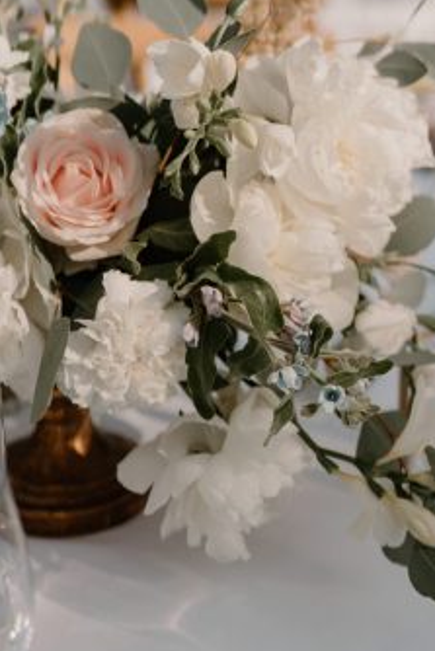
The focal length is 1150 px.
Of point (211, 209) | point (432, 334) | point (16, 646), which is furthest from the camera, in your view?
point (432, 334)

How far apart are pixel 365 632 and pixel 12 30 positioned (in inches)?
20.2

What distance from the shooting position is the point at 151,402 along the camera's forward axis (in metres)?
0.75

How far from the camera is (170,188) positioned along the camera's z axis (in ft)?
2.52

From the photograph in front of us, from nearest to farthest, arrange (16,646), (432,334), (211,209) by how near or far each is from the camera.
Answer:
(16,646) → (211,209) → (432,334)

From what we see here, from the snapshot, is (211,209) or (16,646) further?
(211,209)

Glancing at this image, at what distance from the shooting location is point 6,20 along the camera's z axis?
85 cm

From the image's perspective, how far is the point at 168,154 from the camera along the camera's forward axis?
0.78 metres

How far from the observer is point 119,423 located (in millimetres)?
1075

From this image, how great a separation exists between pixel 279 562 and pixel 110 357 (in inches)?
10.2

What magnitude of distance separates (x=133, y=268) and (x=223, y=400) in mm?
117

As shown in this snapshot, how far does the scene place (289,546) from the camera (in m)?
0.91

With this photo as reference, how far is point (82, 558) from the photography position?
90cm

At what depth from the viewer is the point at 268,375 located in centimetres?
76

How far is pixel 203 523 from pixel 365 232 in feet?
0.74

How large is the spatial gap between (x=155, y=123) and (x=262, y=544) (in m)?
0.34

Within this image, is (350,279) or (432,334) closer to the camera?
(350,279)

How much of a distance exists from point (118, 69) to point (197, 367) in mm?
237

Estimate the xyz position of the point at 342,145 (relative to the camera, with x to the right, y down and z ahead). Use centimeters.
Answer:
(8, -12, 74)

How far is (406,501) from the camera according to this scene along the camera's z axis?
0.75 metres

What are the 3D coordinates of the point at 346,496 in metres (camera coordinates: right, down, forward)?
(0.11, 0.14, 0.97)

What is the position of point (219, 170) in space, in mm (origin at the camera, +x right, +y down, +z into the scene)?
(1, -100, 742)
